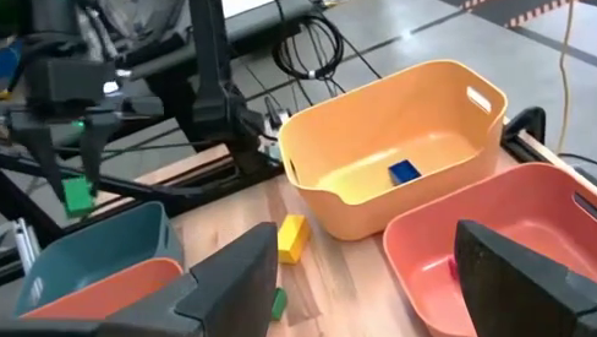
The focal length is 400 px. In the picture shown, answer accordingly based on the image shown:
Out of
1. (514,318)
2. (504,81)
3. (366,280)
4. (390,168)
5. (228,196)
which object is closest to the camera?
(514,318)

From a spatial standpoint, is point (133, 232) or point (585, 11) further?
point (585, 11)

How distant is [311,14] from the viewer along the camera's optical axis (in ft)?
3.24

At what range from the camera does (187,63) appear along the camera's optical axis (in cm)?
93.4

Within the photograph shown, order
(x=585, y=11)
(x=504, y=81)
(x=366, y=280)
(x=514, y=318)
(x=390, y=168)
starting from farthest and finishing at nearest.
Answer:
(x=585, y=11)
(x=504, y=81)
(x=390, y=168)
(x=366, y=280)
(x=514, y=318)

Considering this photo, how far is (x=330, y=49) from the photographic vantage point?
1551 millimetres

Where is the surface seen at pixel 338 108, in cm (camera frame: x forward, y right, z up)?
(60.9, 6.2, 9.2)

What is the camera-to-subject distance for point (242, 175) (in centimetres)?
70.0

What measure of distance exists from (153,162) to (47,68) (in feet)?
1.92

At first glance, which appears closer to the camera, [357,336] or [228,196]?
[357,336]

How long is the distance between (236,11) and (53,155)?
754mm

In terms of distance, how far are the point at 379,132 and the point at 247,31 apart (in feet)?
1.58

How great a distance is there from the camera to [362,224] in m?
0.49

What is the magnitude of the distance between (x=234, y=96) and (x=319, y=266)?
29.3 centimetres

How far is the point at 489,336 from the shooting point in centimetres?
8.3

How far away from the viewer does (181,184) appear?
2.482 feet

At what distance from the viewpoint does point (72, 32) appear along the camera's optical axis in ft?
1.26

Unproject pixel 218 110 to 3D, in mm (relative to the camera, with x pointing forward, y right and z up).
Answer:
(614, -121, 87)

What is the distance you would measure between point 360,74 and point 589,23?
1431 mm

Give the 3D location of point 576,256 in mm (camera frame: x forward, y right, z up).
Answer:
(393, 293, -93)

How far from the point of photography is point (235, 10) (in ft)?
3.39

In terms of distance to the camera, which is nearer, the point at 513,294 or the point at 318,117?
the point at 513,294

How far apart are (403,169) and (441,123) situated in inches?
4.44
